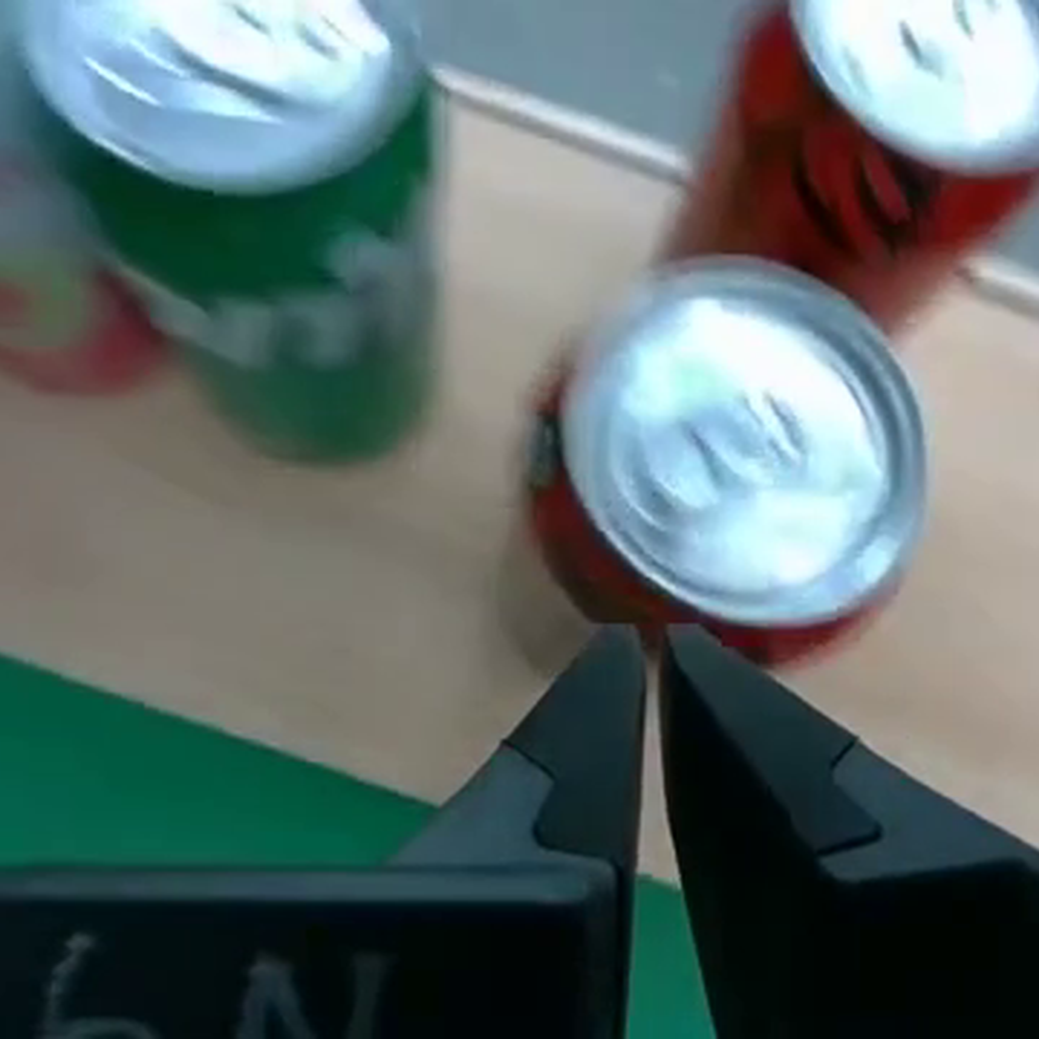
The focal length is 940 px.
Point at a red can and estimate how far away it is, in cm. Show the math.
Pixel: (728, 434)
Endpoints: (612, 312), (890, 589)
Size in the image = sqrt((890 - 612)^2 + (589 - 312)^2) = 392 px
Physical size: about 6.1 cm
Distance = focal length * physical size / size in the image = 940 * 6.1 / 392 = 14.6 cm
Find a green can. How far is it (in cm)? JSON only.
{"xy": [252, 200], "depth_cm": 13.7}
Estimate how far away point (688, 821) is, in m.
0.090
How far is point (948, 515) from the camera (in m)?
0.272
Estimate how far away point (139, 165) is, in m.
0.135
